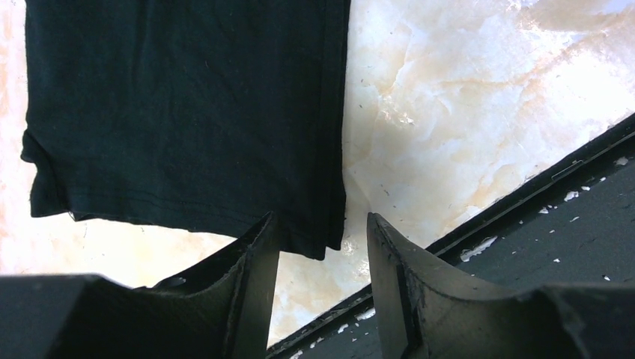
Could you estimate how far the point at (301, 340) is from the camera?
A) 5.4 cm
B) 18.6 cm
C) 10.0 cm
B
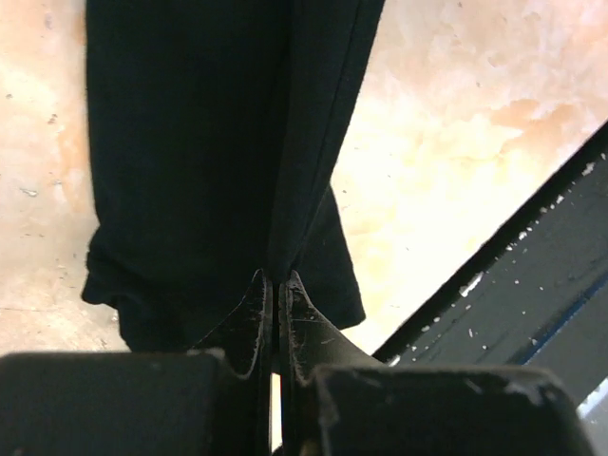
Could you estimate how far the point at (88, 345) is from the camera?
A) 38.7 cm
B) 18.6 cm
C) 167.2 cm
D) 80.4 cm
B
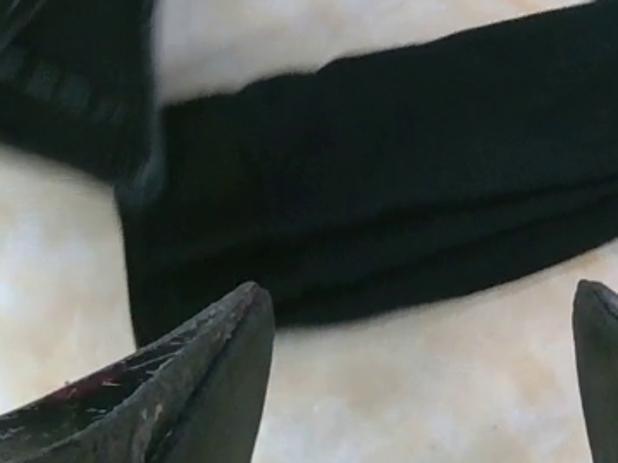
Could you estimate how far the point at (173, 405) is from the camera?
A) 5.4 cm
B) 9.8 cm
B
